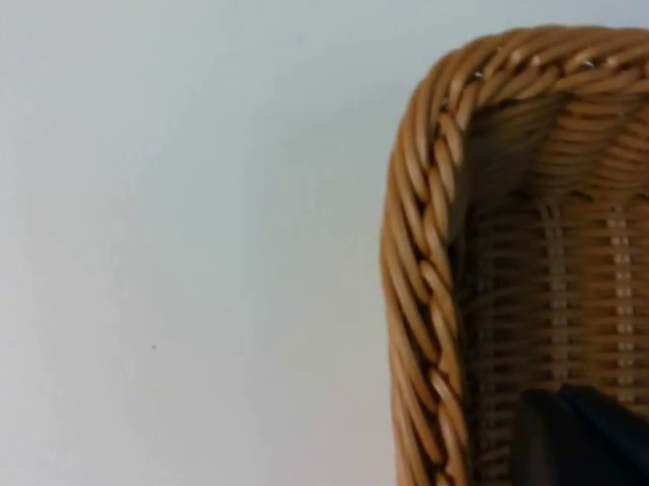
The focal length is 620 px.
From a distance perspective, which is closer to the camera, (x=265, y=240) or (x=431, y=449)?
(x=431, y=449)

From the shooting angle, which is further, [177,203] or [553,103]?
[177,203]

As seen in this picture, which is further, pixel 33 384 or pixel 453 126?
pixel 33 384

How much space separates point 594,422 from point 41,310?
0.530ft

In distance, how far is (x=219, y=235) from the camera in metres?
0.202

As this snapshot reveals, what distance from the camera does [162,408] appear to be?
0.198 m

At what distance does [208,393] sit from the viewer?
20.0 cm

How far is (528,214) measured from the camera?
0.203 m

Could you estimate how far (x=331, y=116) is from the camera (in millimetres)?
208

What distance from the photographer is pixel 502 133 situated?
0.172 meters

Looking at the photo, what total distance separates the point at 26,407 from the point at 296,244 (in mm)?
97

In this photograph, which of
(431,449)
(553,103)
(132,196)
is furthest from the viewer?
(132,196)

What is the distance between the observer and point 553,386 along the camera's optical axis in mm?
202

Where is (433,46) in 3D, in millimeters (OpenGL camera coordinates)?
(36, 71, -213)

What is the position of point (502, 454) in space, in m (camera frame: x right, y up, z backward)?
(0.055, -0.063, -0.198)

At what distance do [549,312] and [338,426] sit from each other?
0.078 meters

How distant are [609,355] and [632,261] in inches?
1.26

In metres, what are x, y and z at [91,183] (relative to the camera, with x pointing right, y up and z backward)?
(-0.075, 0.022, -0.198)

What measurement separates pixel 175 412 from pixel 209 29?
0.124 meters

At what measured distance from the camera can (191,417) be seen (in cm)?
19.9

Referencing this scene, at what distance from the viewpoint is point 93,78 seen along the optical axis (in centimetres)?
19.9

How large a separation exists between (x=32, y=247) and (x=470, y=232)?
5.41 inches

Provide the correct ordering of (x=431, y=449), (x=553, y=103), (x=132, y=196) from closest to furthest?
(x=431, y=449) → (x=553, y=103) → (x=132, y=196)
